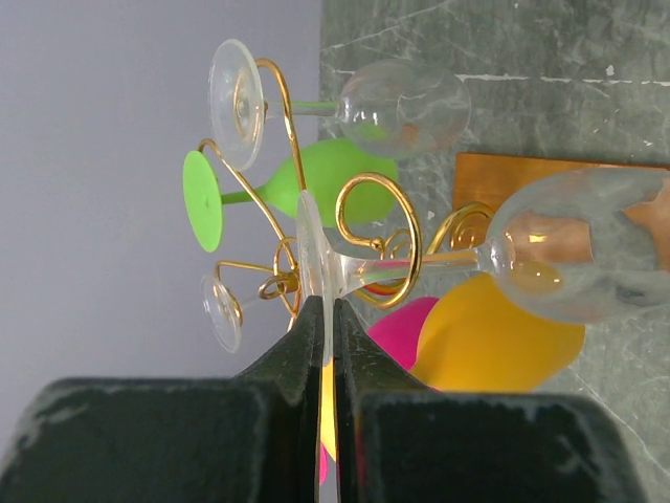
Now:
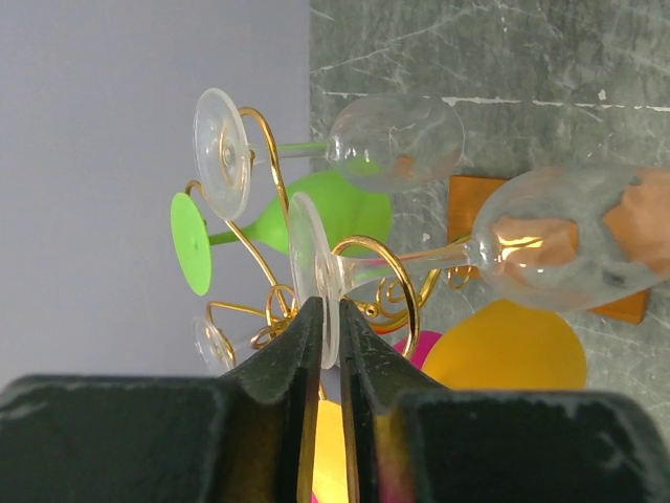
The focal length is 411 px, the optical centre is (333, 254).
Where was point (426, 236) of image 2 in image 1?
[431, 214]
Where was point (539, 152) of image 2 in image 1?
[545, 129]
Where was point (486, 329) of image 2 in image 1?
[486, 286]
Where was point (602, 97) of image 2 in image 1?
[610, 73]
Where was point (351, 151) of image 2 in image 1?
[359, 114]
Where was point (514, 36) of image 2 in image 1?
[525, 12]
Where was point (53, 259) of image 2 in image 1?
[65, 226]
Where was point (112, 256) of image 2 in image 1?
[122, 225]
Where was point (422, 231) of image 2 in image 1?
[427, 208]
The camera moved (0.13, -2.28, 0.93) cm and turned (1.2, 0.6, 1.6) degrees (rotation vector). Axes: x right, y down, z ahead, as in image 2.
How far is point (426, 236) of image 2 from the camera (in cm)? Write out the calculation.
Same point in image 1: (431, 214)
Lens distortion: small
Corrected for the turn = (431, 214) rotated by (-1.2, -0.6, -1.6) degrees = (425, 220)
Shift in y = 220 - 236 = -16 px
Pixels from centre = 220 - 254 = -34 px
Depth = (focal length * move down - pixels from centre * move ahead) / shift = (411 * (-2.28) - (-34) * 0.93) / (-16) = (-937.08 - (-31.62)) / (-16) = -905.46 / (-16) = 56.6 cm
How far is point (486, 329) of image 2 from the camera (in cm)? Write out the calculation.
Same point in image 1: (486, 286)
Lens distortion: small
Corrected for the turn = (486, 286) rotated by (-1.2, -0.6, -1.6) degrees = (482, 290)
Shift in y = 290 - 329 = -39 px
Pixels from centre = 290 - 254 = 36 px
Depth = (focal length * move down - pixels from centre * move ahead) / shift = (411 * (-2.28) - 36 * 0.93) / (-39) = (-937.08 - 33.48) / (-39) = -970.56 / (-39) = 24.9 cm
